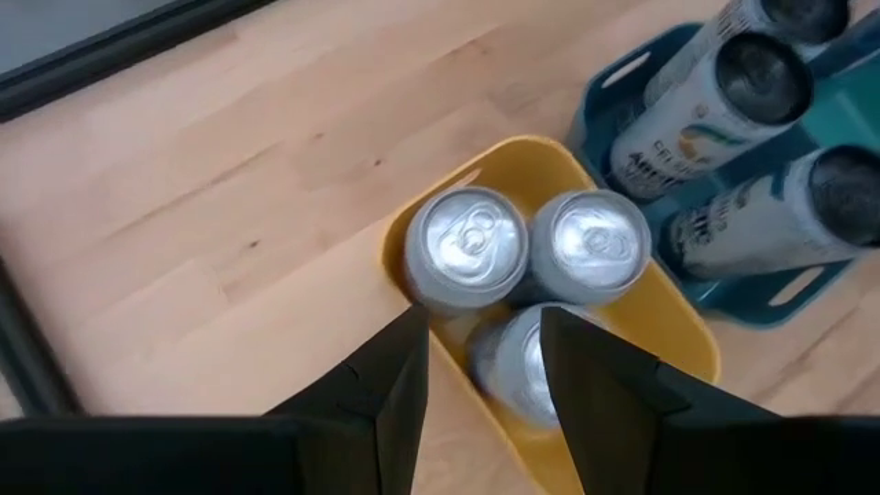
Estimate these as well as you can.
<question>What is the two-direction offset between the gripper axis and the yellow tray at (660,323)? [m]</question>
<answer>The alignment correction needed for the yellow tray at (660,323) in the end effector's frame is 0.137 m to the right and 0.094 m down.</answer>
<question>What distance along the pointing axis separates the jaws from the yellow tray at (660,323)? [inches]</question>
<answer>6.8 in along the approach axis.</answer>
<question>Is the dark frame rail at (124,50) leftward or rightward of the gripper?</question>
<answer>I'm going with left.</answer>
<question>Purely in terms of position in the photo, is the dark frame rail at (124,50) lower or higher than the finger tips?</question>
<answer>In the photo, the dark frame rail at (124,50) appears higher than the finger tips.</answer>
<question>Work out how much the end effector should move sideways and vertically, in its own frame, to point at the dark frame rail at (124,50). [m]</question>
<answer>Move the gripper 0.250 m to the left and 0.085 m up.</answer>
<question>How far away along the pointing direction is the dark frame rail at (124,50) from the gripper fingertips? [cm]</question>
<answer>26.4 cm.</answer>
